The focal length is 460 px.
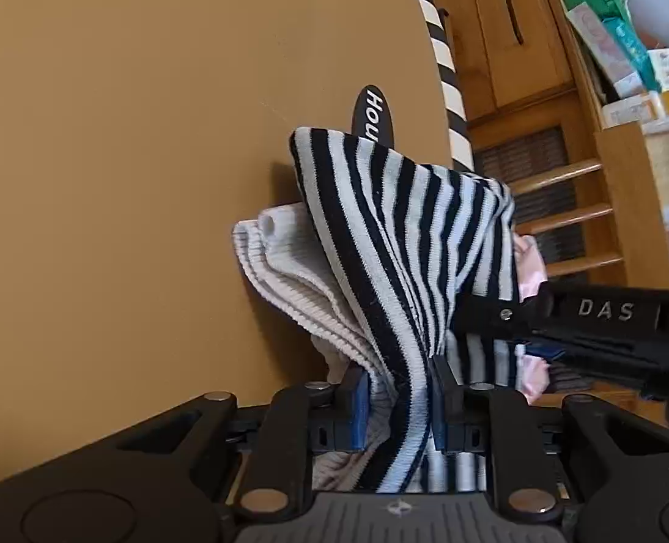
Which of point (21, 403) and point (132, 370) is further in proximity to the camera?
point (132, 370)

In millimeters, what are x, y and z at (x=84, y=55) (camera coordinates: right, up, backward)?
(-87, 70, -124)

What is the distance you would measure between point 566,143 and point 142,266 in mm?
611

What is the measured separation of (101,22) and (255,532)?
15.9 cm

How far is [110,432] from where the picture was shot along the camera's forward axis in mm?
115

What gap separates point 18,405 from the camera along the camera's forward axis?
0.317ft

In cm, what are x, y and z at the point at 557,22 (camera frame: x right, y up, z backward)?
(33.5, 38.7, -56.5)

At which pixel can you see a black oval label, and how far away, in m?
(373, 116), 0.236 m

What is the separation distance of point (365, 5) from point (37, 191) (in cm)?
22.7

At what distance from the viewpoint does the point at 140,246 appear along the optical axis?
0.438 feet

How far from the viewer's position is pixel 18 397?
0.10 meters

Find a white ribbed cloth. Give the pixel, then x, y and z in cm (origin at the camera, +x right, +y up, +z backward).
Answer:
[290,278], at (-1.5, -0.3, -16.0)

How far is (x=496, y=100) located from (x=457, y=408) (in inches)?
25.84

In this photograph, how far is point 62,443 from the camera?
0.10 metres

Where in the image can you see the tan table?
[120, 76]

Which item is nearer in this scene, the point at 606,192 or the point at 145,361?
the point at 145,361

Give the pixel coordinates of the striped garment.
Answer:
[395,235]

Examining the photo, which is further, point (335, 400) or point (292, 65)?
point (292, 65)

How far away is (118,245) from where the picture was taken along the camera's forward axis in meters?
0.13

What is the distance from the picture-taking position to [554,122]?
1.929 feet

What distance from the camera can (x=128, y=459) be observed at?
69 millimetres
